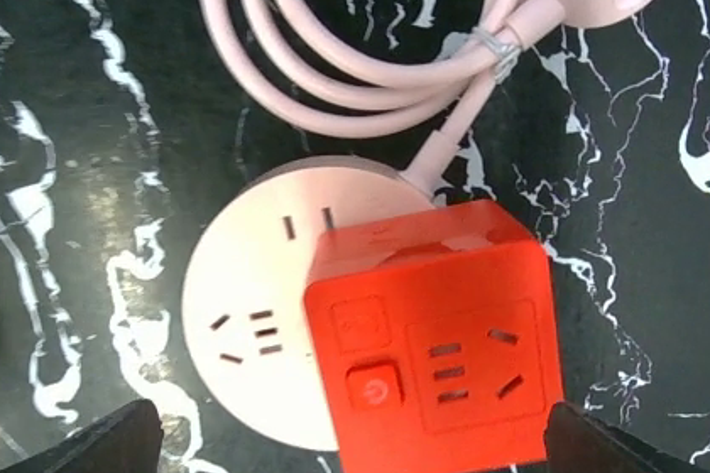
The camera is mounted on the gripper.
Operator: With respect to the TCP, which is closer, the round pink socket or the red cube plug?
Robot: the red cube plug
